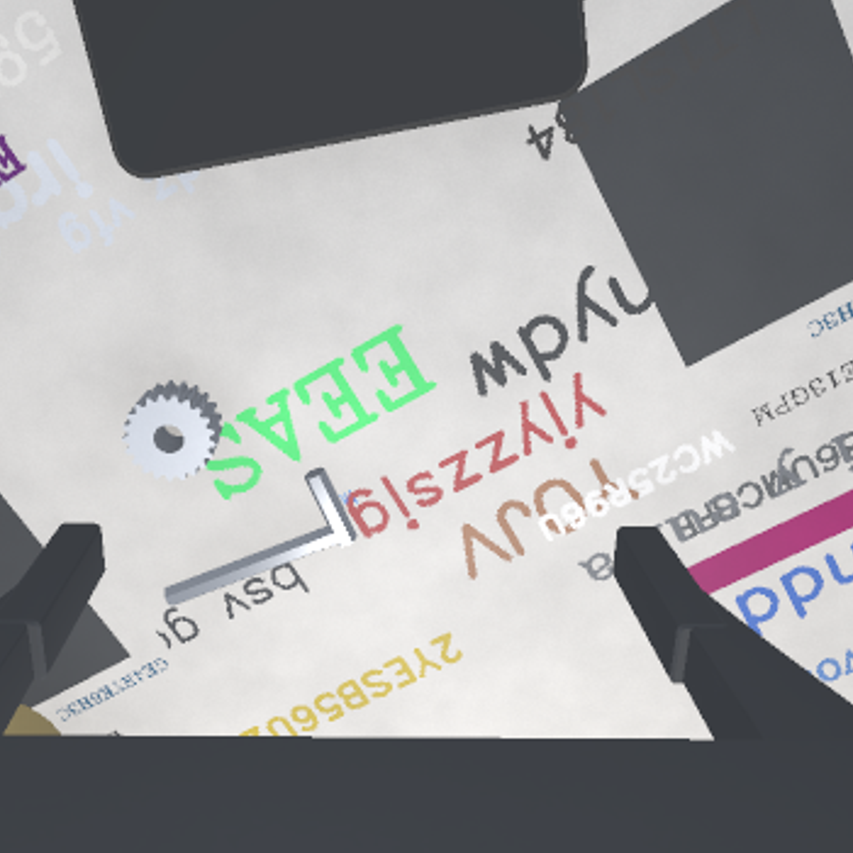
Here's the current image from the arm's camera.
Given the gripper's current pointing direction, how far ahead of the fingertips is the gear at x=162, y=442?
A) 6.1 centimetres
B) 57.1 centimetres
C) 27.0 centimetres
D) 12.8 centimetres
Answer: D)
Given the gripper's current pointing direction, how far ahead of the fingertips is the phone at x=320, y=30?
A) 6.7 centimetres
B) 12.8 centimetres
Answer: B)
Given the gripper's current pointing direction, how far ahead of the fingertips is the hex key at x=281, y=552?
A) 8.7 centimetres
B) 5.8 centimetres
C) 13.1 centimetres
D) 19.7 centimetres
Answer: C)
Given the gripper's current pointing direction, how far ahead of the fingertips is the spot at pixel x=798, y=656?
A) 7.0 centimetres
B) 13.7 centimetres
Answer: B)
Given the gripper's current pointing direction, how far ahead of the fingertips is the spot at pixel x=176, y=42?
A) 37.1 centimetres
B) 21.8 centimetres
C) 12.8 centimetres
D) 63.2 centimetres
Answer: C)
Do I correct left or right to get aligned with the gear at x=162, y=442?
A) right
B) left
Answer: B)
